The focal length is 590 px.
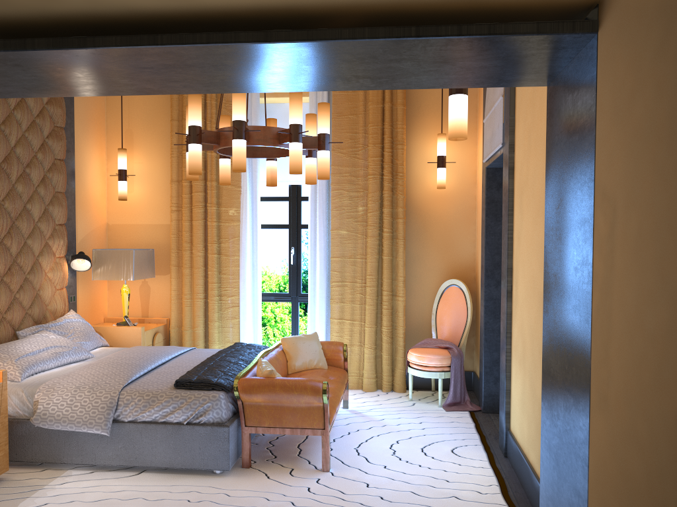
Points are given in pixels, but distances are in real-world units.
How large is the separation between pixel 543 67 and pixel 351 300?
408 cm

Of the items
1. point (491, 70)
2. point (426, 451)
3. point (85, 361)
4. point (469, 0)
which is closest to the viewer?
point (469, 0)

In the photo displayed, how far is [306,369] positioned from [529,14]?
3704mm

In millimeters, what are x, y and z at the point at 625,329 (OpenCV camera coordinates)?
(721, 161, 1475)

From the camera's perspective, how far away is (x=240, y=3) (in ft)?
5.62

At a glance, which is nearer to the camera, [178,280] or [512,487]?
[512,487]

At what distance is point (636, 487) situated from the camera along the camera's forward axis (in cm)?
140

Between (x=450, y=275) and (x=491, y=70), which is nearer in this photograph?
(x=491, y=70)

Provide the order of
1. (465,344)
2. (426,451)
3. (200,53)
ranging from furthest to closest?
(465,344)
(426,451)
(200,53)

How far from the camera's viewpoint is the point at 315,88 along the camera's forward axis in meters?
2.31

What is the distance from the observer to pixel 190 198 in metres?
6.01

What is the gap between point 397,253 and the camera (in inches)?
230

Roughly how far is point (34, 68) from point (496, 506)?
311 cm

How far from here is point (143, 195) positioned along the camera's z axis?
20.5 ft

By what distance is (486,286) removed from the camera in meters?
5.13

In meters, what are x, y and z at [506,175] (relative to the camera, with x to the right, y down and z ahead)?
(1.18, -0.63, 4.12)

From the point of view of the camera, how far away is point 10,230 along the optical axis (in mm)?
4626

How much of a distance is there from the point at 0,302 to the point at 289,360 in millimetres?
2289

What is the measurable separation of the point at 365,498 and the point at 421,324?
2792 millimetres

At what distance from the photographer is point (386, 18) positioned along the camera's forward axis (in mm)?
1826

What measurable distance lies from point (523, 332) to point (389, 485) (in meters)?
1.27

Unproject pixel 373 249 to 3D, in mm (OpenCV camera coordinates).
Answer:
(343, -158, 5800)

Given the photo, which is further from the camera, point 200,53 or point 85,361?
point 85,361
